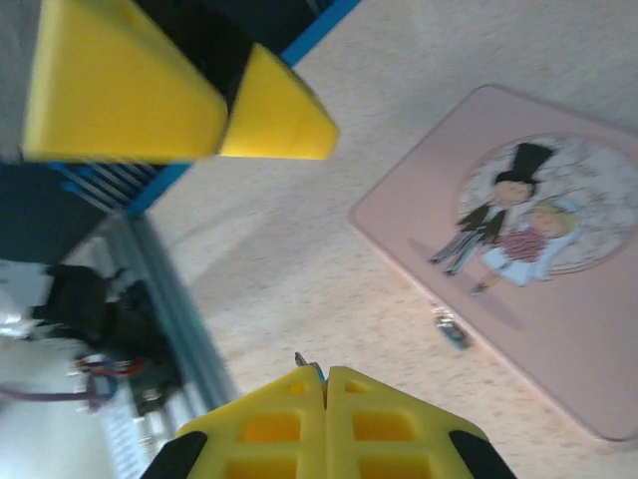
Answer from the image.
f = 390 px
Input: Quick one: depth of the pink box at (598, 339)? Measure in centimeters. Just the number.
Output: 22
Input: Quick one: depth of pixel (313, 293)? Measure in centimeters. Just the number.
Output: 43
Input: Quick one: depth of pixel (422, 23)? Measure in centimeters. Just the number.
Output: 57
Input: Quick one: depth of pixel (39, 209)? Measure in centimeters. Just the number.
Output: 66
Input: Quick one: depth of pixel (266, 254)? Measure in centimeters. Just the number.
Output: 49
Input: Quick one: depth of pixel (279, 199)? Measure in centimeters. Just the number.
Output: 53
